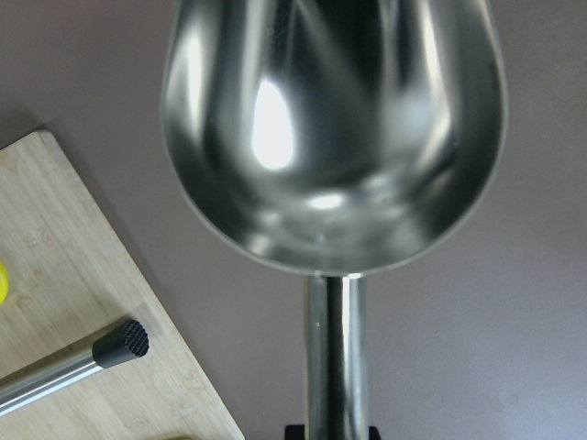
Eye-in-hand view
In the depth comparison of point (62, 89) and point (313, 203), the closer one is point (313, 203).
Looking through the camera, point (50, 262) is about 34.8 cm away.
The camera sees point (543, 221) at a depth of 35.1 cm.
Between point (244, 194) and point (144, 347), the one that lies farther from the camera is point (144, 347).
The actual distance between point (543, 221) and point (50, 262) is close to 40.7 cm.
